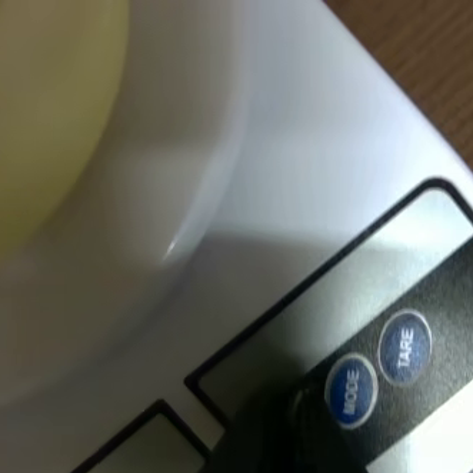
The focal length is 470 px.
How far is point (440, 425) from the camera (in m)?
0.096
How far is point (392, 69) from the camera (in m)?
0.116
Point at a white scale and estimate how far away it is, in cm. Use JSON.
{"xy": [353, 180], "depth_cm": 9.3}
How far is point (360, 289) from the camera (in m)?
0.093
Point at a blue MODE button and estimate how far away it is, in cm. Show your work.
Pixel: (349, 379)
Endpoints: (352, 353), (352, 427)
Size in the image = 427 − 353 = 74 px
True size ≈ 1.5 cm
Depth = focal length × true size ÷ size in the image = 470 × 1.5 ÷ 74 = 9.5 cm
